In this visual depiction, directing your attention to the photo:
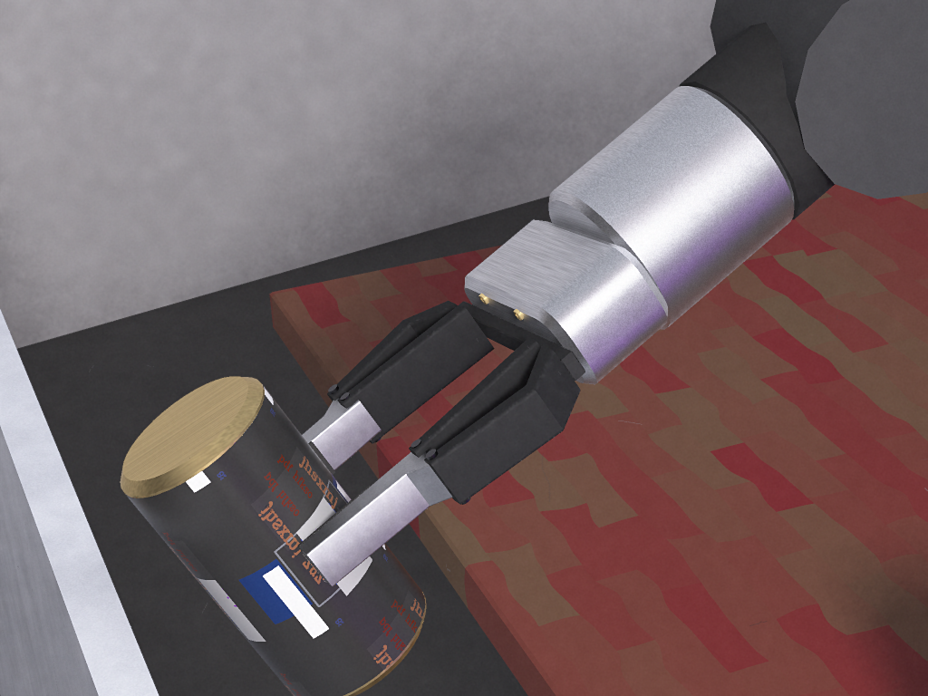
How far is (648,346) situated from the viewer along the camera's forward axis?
131.2cm

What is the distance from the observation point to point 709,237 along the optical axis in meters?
0.794

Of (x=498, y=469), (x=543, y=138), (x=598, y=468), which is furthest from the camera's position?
(x=543, y=138)

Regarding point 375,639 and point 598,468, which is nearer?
point 375,639

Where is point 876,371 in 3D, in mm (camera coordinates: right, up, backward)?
(259, -15, -1265)

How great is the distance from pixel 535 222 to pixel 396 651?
188mm

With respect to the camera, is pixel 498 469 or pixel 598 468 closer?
pixel 498 469

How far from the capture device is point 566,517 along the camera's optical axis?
113.0cm

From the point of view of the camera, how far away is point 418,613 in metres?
0.793

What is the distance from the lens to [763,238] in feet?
2.676

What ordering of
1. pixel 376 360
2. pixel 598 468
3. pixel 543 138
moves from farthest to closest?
1. pixel 543 138
2. pixel 598 468
3. pixel 376 360

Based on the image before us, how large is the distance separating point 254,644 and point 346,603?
4.4 cm

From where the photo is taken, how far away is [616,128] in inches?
150.11

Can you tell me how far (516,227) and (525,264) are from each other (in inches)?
112.52

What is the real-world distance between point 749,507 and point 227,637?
1518mm

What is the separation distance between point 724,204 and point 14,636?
21.70 inches

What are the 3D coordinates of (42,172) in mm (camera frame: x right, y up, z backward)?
(-678, 282, -3236)

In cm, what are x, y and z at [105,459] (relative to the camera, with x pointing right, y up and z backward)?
(-53.0, -16.4, -297.8)

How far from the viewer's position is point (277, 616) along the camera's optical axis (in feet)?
2.506

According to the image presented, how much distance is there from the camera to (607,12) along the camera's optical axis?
3703mm

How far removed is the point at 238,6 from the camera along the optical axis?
3310 mm

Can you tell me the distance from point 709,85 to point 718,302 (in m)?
0.565
